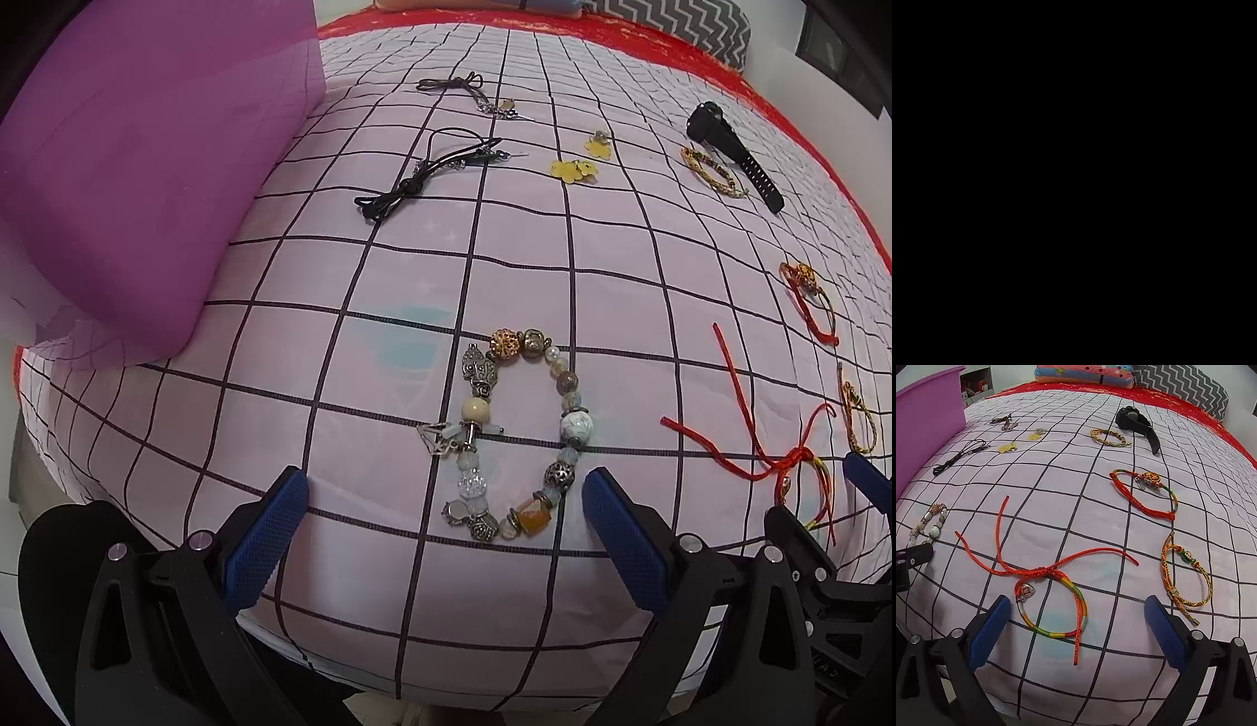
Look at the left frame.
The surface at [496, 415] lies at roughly 11.9 centimeters from the camera.
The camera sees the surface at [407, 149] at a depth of 18.0 centimeters.
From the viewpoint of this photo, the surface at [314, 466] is 11.2 centimeters away.
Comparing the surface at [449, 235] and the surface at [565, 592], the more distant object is the surface at [449, 235].
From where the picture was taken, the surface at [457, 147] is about 18.3 centimeters away.
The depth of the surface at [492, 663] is 8.7 centimeters.
